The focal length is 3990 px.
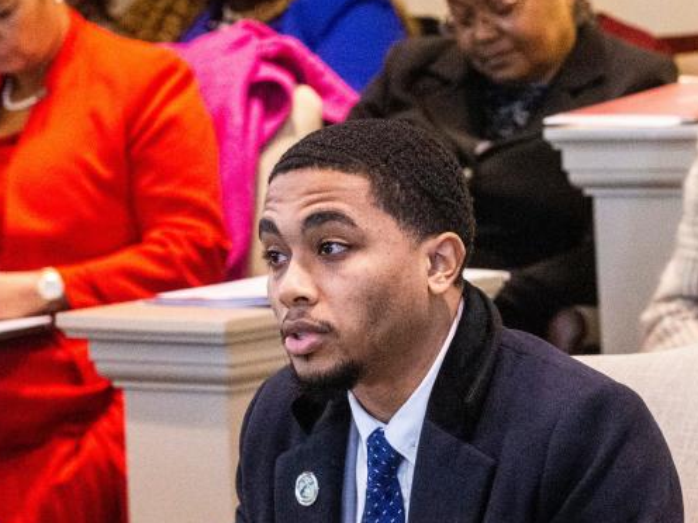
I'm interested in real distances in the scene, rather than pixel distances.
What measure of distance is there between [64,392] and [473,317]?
3.21 m

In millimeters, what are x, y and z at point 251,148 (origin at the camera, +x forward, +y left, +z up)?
(7388, 181, 210)

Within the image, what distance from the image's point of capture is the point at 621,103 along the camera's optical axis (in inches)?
274

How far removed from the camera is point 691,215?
6.17m

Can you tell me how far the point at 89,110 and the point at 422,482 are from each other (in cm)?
361

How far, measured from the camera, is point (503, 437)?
3.45 meters

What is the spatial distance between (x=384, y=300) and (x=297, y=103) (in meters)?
4.07

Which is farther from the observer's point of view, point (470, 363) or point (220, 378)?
point (220, 378)

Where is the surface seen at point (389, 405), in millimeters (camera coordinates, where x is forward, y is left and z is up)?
(3592, -36, -130)

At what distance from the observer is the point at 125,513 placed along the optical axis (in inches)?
268

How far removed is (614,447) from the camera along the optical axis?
3375mm

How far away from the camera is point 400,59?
25.2ft

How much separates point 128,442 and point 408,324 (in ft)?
8.16

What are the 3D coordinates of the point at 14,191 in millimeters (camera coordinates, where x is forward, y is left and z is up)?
(6971, 584, 122)

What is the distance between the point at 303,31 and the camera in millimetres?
8988

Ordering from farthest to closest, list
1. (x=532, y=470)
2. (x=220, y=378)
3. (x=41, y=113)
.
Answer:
(x=41, y=113)
(x=220, y=378)
(x=532, y=470)

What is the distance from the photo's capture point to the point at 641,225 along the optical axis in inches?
265

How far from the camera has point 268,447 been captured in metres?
3.75

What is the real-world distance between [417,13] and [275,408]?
8274 millimetres

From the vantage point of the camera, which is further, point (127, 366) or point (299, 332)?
point (127, 366)

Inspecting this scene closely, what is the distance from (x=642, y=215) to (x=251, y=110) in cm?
103

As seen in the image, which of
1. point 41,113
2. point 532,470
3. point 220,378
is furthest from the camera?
point 41,113

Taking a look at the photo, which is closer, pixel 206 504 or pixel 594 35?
pixel 206 504
